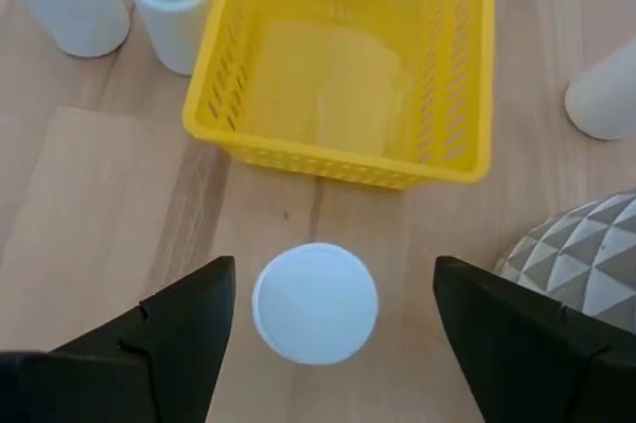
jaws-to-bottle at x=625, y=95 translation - 15 cm to the right, 4 cm up, 10 cm forward
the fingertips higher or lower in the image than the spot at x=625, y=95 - lower
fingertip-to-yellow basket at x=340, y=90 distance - 13 cm
